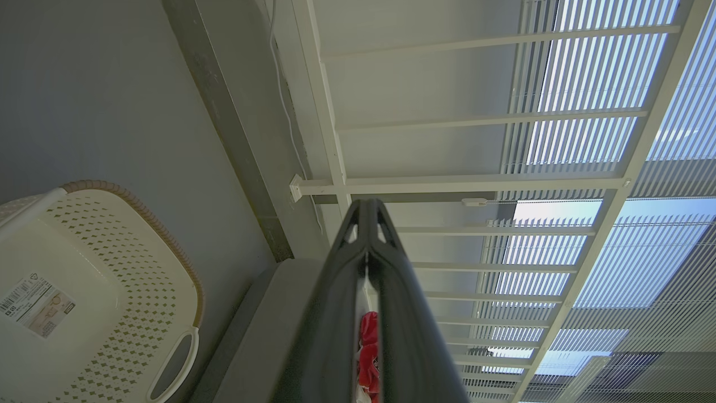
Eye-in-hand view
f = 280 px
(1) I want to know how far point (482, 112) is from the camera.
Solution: About 939 millimetres.
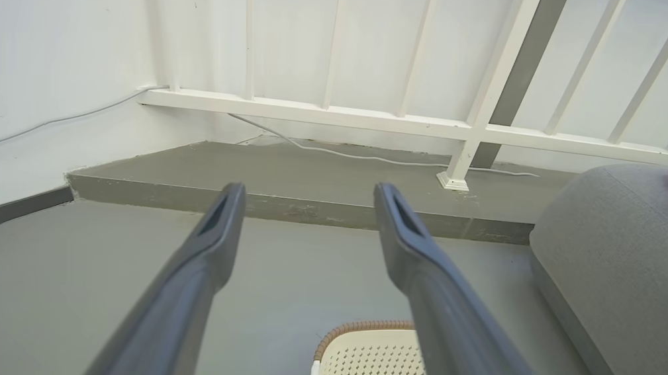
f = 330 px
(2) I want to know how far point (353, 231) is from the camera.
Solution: About 847 millimetres.
